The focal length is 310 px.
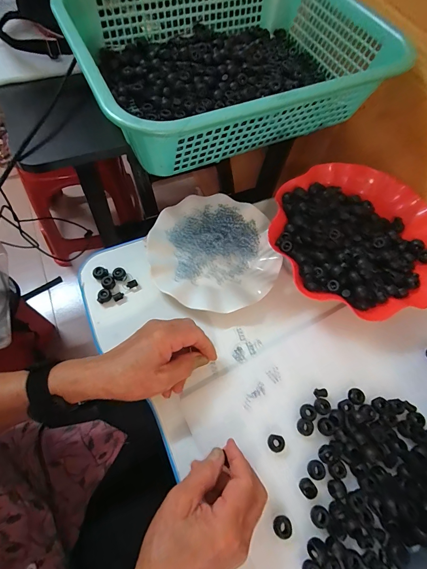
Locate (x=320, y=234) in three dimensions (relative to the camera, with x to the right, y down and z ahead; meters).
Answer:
(0.134, -0.065, 0.398)

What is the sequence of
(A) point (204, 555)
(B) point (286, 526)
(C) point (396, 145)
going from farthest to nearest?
1. (C) point (396, 145)
2. (B) point (286, 526)
3. (A) point (204, 555)

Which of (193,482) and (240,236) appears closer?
(193,482)

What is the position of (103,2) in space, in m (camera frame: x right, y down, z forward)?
(-0.146, -0.375, 0.376)

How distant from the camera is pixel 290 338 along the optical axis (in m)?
0.404

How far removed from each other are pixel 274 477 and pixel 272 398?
0.249 ft

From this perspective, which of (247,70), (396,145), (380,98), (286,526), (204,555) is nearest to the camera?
(204,555)

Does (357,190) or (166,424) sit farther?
(357,190)

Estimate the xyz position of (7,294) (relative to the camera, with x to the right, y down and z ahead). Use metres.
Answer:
(-0.505, 0.022, 0.721)

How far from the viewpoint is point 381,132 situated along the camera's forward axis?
0.683m

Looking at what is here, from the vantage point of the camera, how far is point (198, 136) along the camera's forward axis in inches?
12.36

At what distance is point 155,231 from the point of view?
1.420 ft

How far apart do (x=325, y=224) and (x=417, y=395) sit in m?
0.230

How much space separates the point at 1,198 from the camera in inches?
24.60

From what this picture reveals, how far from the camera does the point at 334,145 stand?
28.34 inches

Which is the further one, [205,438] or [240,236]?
[240,236]

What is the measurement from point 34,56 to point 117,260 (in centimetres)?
32.0

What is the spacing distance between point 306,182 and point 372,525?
40.0cm

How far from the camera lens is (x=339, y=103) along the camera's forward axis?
1.267 ft

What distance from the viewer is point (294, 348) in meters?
0.396

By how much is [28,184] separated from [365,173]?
789 millimetres

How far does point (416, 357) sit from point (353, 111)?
0.336 metres

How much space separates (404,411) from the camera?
376 mm
